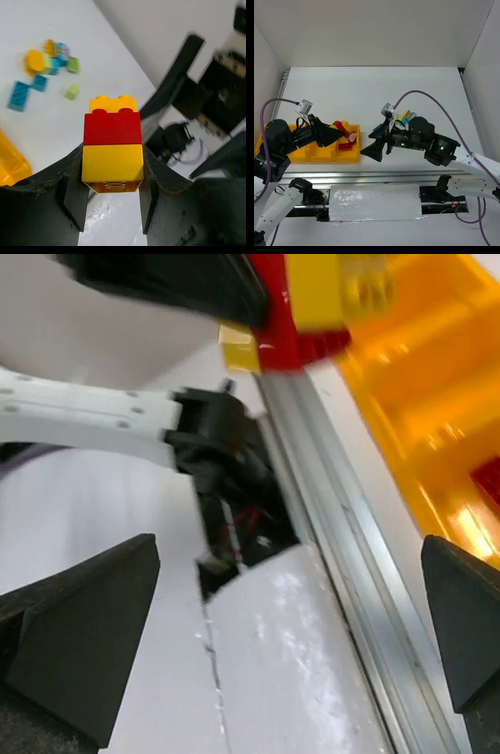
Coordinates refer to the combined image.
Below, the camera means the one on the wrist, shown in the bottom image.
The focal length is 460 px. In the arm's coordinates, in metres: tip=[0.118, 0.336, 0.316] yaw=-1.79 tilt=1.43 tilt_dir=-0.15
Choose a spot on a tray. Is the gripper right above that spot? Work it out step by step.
Tray: pixel (472, 385)
Spot straight below the gripper: (454, 680)
Gap right in the image ~ 0.066 m
Gap up in the image ~ 0.294 m
Image right, in the arm's axes = (cos(yaw), sin(yaw)) = (cos(-1.79), sin(-1.79)) = (-0.217, -0.976)
Image up, in the arm's axes = (-sin(yaw), cos(yaw)) = (0.976, -0.217)
Move = gap right * image right + gap up * image up = 0.066 * (-0.217, -0.976) + 0.294 * (0.976, -0.217) = (0.273, -0.128) m
Goal = tip + move = (0.118, 0.336) + (0.273, -0.128) = (0.391, 0.208) m
Length of the move = sqrt(0.273**2 + (-0.128)**2) = 0.302 m
Lined up (within 0.02 m)? 0.302 >= 0.02, so no
